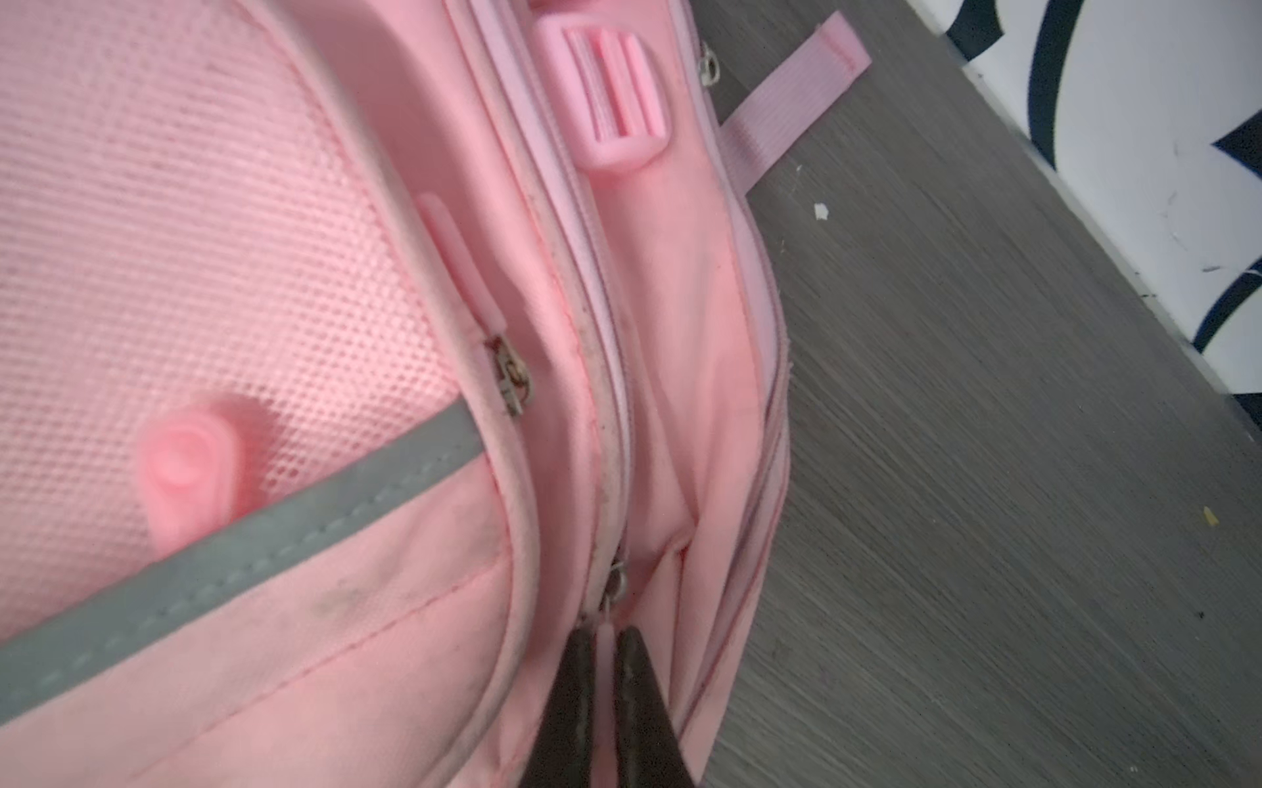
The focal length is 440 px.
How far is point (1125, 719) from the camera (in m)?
0.222
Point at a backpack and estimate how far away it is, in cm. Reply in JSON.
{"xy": [396, 362], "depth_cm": 7.3}
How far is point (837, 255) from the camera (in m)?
0.199
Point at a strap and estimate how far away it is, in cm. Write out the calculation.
Location: (821, 69)
Endpoints: (765, 80), (810, 124)
Size in pixels = sqrt((810 - 765)**2 + (124 - 80)**2) = 63 px
Physical size ~ 2.7 cm
Distance = focal length * physical size / size in pixels = 440 * 2.7 / 63 = 18.9 cm
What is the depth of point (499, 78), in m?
0.083
